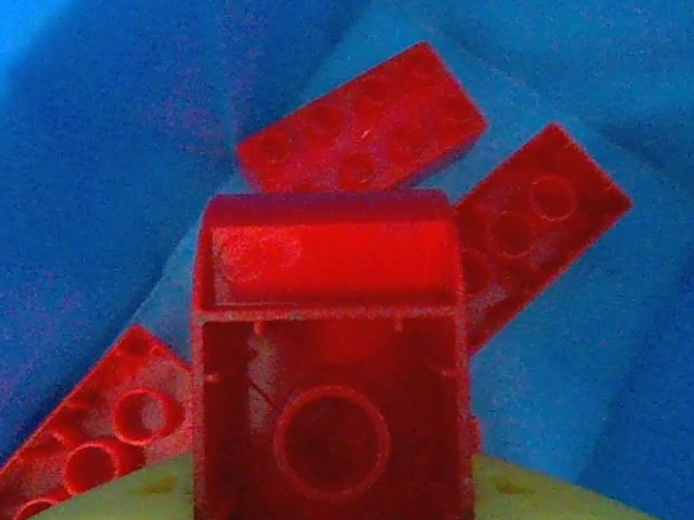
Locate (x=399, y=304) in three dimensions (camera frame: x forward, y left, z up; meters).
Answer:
(0.077, -0.006, -0.005)

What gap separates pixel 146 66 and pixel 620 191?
130 mm

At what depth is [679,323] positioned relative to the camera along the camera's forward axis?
184mm

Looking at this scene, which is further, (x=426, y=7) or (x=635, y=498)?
(x=426, y=7)

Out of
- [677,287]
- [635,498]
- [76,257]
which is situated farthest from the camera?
[677,287]

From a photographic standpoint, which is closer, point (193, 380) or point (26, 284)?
point (193, 380)

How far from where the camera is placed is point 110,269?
0.146m

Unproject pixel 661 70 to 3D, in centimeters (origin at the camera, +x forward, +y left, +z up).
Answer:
(16.6, -7.9, 4.8)

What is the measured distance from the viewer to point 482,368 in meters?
0.187

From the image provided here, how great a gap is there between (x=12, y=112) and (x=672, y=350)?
0.546ft

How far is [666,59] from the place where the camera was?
16.2cm

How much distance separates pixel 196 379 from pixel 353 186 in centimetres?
10.8

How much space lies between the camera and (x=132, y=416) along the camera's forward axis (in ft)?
0.512

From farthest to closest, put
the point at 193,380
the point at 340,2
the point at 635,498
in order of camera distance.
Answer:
the point at 340,2 → the point at 635,498 → the point at 193,380

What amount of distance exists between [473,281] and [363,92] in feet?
0.195

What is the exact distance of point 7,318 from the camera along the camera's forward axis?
115 millimetres

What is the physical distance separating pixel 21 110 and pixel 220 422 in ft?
0.160

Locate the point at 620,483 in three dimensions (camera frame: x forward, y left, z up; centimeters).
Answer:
(16.4, -6.7, -5.5)

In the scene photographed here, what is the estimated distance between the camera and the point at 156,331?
0.585 feet

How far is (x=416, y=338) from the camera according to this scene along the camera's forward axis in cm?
8.0

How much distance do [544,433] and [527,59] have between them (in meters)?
0.106

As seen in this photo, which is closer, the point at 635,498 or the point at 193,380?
the point at 193,380

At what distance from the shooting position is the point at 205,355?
75 millimetres
